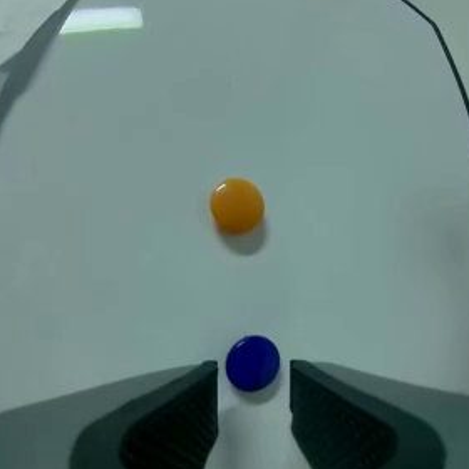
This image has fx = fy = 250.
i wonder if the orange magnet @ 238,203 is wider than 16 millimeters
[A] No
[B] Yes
[B]
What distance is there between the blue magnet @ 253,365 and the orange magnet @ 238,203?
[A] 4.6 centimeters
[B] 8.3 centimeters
[B]
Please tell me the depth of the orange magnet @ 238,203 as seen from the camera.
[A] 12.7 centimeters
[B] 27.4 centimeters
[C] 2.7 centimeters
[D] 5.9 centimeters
[A]
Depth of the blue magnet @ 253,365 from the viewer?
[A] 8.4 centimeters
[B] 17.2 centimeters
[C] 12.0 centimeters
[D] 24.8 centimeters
[C]
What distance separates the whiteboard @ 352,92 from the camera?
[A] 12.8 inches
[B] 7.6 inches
[B]
